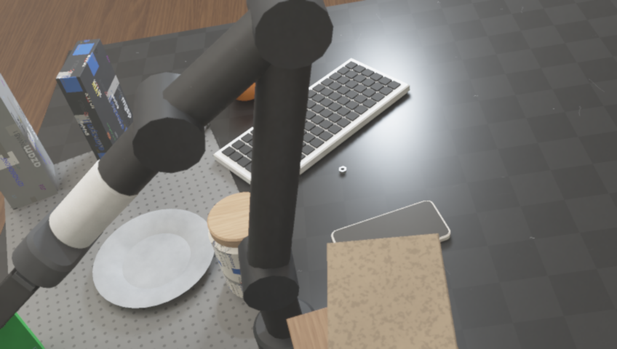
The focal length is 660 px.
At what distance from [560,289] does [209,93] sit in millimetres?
487

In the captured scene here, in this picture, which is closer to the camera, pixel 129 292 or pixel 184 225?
pixel 129 292

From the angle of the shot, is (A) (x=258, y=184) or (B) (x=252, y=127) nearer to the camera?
(A) (x=258, y=184)

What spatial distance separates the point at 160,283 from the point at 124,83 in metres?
0.49

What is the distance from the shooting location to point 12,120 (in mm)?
914

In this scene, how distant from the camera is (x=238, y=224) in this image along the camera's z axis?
2.466 feet

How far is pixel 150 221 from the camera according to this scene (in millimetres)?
924

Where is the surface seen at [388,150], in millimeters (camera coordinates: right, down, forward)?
(118, -35, 970)

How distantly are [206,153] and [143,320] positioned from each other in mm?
301

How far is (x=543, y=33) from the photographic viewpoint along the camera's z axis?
1.12 meters

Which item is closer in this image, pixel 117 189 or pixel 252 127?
pixel 117 189

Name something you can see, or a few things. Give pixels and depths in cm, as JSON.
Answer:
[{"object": "plate", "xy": [153, 258], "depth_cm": 88.4}, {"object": "box", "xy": [94, 95], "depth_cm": 95.3}]

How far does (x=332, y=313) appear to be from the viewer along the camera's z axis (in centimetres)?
34.5

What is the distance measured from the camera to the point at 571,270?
2.543ft

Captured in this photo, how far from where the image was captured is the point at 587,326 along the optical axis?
0.72 m

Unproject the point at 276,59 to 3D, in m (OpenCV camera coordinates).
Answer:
(-0.023, -0.082, 0.475)

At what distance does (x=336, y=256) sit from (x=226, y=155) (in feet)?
2.10

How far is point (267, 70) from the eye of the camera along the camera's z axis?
498 millimetres
